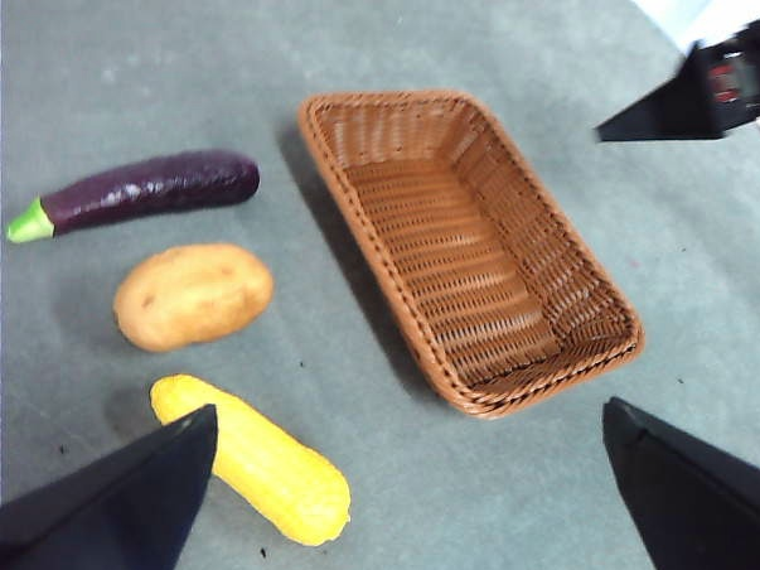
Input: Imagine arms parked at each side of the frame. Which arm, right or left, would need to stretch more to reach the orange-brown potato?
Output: Right
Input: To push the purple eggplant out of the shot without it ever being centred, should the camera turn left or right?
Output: Right
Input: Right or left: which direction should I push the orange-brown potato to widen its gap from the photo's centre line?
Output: Left
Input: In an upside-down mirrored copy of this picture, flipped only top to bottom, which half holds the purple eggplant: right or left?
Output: Left
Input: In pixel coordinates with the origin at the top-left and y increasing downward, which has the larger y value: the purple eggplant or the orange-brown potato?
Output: The orange-brown potato
